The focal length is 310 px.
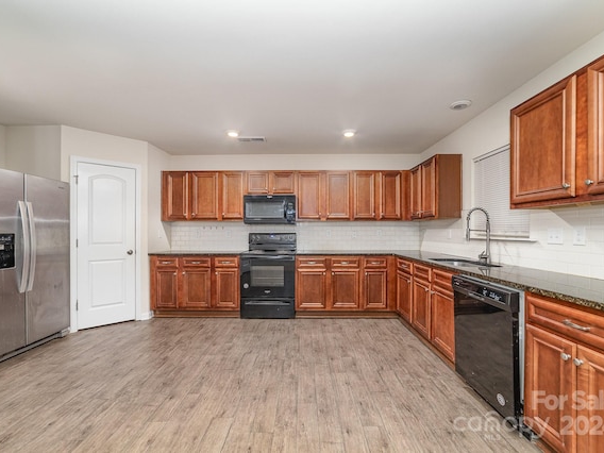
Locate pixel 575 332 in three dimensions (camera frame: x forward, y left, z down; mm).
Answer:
(1460, -1296, 501)

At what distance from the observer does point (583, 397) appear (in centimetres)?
142

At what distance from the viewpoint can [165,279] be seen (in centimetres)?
431

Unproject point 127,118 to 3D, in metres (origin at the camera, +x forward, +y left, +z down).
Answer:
(3.39, 1.93, -1.19)

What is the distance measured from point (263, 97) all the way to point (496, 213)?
8.18 ft

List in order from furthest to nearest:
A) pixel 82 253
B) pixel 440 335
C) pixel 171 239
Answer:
pixel 171 239, pixel 82 253, pixel 440 335

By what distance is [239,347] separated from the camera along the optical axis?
3.23m

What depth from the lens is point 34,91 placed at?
9.04 ft

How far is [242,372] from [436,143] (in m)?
3.78

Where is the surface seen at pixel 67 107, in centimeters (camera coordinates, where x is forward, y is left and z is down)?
(311, 238, -121)

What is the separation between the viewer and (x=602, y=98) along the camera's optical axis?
1.61 meters

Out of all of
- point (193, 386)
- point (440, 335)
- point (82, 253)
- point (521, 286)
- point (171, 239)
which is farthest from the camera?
point (171, 239)

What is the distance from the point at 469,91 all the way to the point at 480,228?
4.60ft

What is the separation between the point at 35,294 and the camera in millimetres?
3144

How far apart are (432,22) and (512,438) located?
2.50 metres

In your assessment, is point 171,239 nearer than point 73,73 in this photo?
No

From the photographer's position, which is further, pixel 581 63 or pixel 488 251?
pixel 488 251

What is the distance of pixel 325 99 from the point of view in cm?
288

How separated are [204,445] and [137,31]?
98.6 inches

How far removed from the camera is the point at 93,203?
151 inches

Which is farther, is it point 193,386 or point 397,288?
point 397,288

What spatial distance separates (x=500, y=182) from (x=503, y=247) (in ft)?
2.05

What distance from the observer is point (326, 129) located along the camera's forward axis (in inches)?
146
